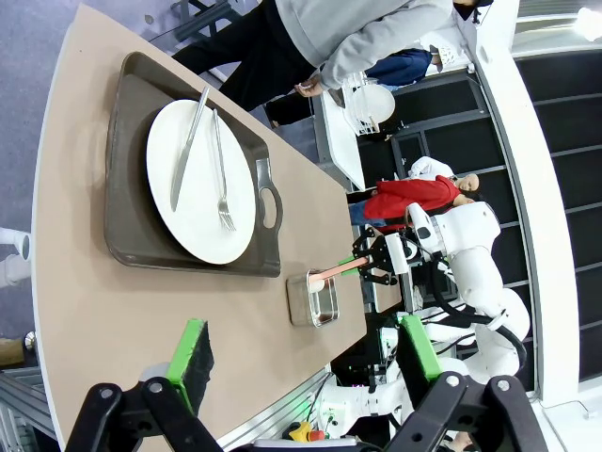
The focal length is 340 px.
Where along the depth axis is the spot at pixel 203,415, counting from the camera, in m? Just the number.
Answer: 0.411
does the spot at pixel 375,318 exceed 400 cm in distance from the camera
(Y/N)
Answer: N
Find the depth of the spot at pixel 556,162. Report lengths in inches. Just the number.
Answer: 139.6
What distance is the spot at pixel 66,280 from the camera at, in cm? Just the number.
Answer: 28.0
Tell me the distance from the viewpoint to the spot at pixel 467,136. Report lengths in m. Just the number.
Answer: 4.378
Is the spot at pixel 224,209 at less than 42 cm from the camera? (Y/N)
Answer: N
